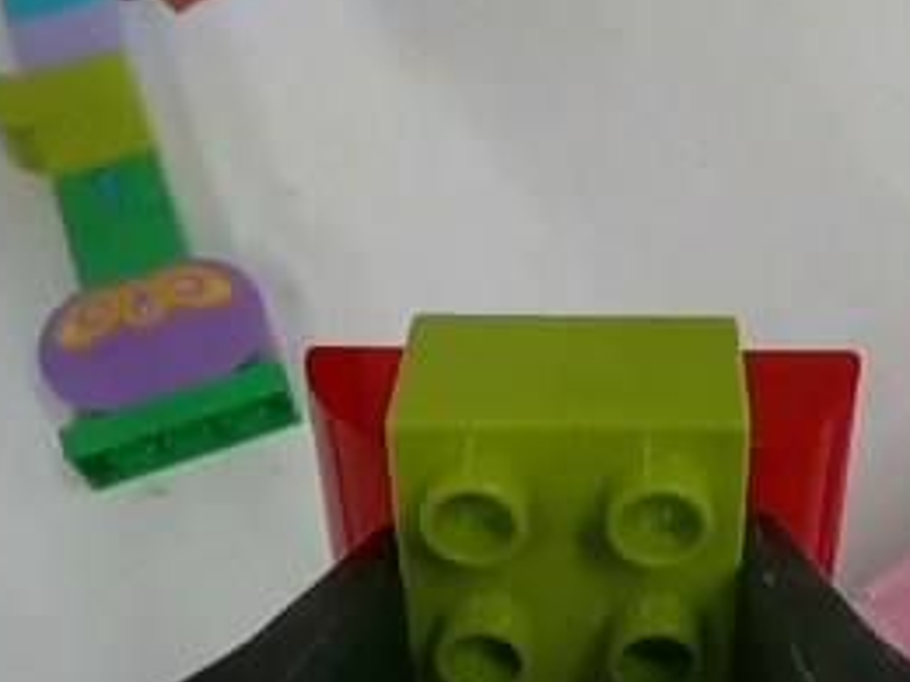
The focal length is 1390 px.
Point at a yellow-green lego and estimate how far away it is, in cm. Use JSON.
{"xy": [565, 449], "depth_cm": 12.1}
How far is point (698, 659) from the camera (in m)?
0.130
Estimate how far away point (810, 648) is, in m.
0.103
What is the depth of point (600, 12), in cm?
48.2
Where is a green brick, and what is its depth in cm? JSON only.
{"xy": [120, 225], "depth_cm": 40.1}
